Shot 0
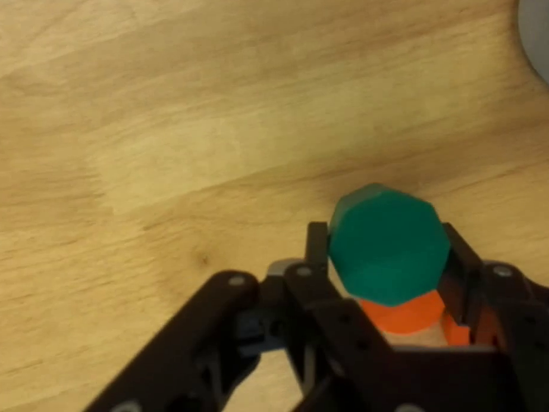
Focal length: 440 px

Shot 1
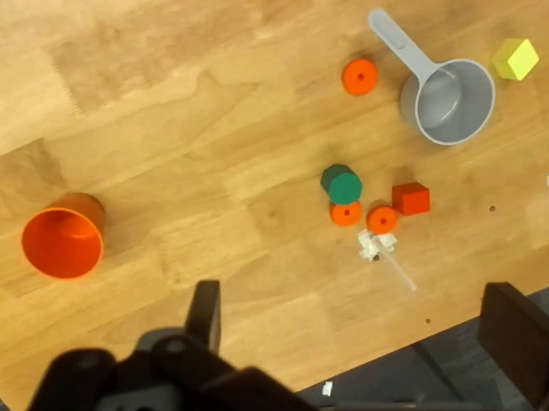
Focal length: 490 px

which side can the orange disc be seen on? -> right
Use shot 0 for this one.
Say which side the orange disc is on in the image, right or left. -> right
